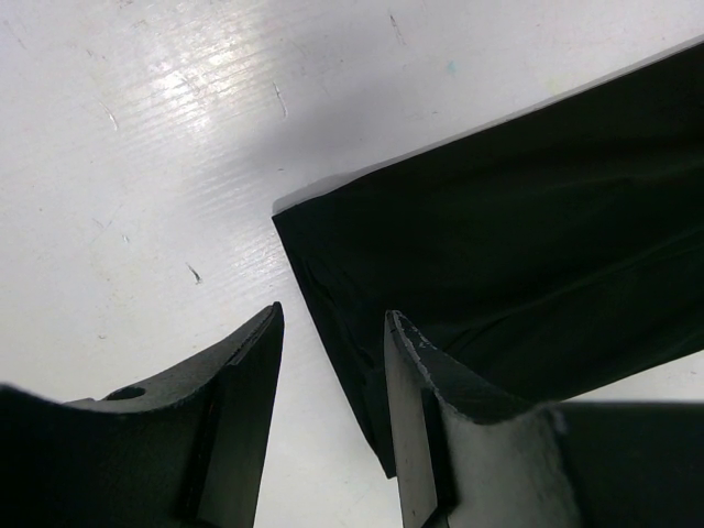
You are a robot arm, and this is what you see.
What is the depth value of the spot at 402,418 in inches?
Looks like 4.0 in.
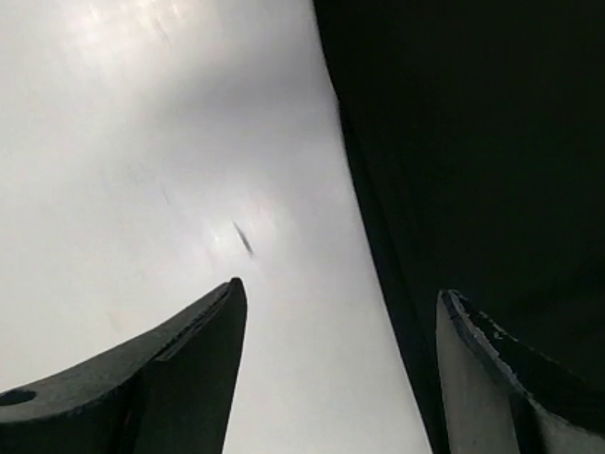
What is the depth value of the spot at 76,160 in inches?
Looks like 9.3 in.
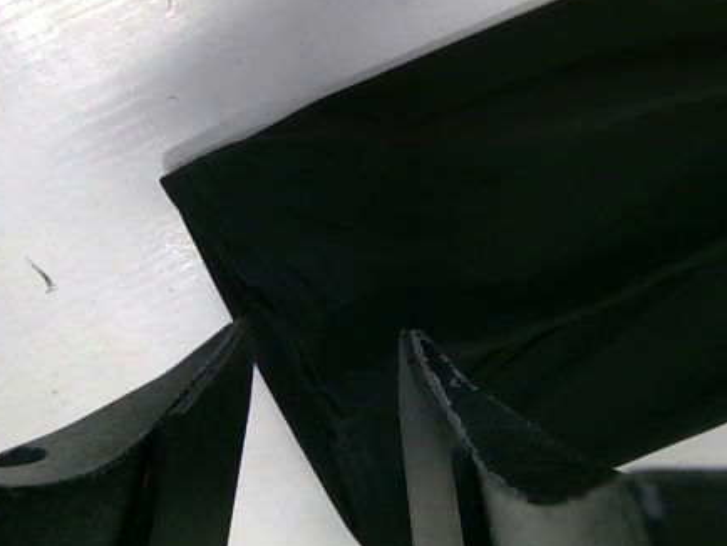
What is the depth value of the spot at 476,364 in inches?
Looks like 10.6 in.
